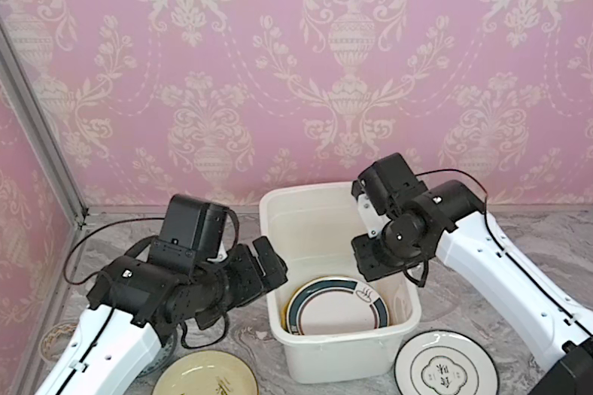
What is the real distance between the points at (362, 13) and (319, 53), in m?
0.100
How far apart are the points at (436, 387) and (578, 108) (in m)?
0.601
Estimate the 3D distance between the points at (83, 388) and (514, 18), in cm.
87.5
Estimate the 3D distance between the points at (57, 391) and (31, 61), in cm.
77.9
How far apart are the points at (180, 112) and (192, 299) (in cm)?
64.1
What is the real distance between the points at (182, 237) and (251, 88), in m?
0.562
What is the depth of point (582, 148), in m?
1.146
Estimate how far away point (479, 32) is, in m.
0.958
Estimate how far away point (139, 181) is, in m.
1.222
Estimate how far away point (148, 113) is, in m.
1.079
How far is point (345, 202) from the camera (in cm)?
101.8
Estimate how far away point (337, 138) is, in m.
1.127
